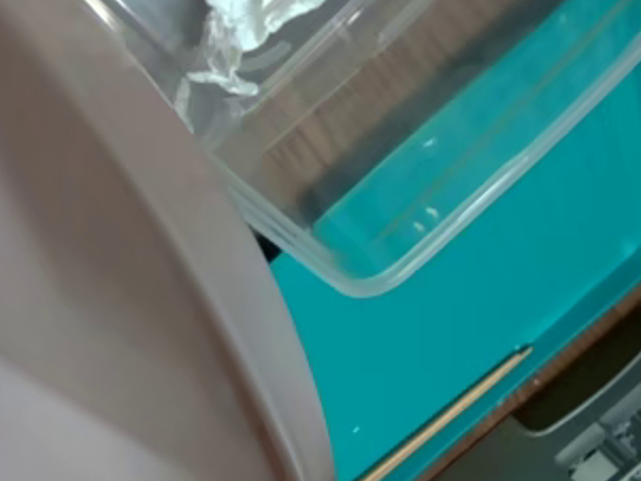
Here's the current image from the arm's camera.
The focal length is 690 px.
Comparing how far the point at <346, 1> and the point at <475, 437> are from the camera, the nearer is the point at <346, 1>.
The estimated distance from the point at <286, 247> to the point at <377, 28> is one hundred thirty-six millimetres.
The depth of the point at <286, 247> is one hundred eighty-four millimetres.
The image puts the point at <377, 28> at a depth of two hundred eighty-four millimetres.
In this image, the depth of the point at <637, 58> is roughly two hundred eighteen millimetres.
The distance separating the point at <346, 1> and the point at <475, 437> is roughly four hundred forty-six millimetres.
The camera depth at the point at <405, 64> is three hundred twelve millimetres.
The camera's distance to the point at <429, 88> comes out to three hundred twenty-six millimetres.
